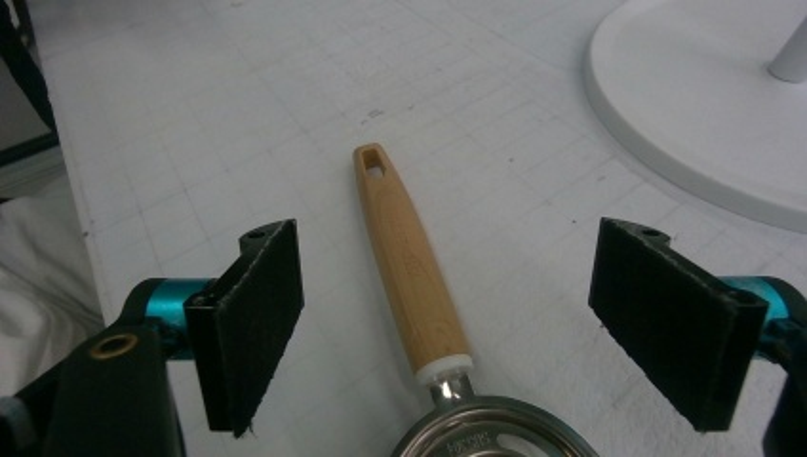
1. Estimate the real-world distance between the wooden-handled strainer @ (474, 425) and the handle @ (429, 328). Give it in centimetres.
~3.3cm
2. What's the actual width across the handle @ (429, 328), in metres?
0.022m wide.
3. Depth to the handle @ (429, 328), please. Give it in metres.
Estimated at 0.143m.
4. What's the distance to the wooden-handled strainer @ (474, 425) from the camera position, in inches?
Somewhere near 5.1in.
